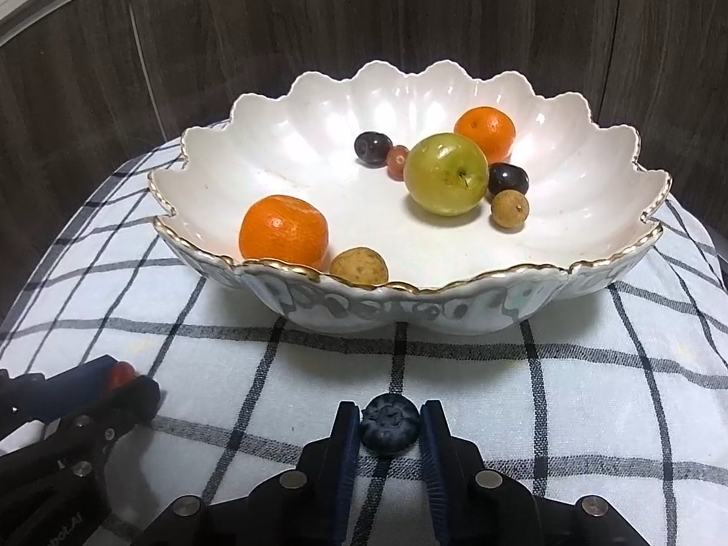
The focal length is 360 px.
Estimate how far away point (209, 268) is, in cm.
11.4
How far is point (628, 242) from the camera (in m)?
0.114
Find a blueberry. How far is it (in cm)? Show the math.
Position in the image: (388, 429)
Endpoints: (382, 455), (397, 394)
Apparent span = √((397 - 382)² + (455 - 394)²) = 63 px
Actual span ≈ 2.2 cm
Depth = focal length · actual span / apparent span = 360 · 2.2 / 63 = 12.6 cm
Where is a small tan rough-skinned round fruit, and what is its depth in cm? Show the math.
Position in the image: (355, 264)
Endpoints: (330, 265), (386, 265)
Apparent span = 386 - 330 = 56 px
Actual span ≈ 2.4 cm
Depth = focal length · actual span / apparent span = 360 · 2.4 / 56 = 15.4 cm
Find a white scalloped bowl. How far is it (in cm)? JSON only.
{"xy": [597, 170], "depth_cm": 18.5}
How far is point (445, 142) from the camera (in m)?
0.175
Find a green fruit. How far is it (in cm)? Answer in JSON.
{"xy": [446, 173], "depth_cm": 17.4}
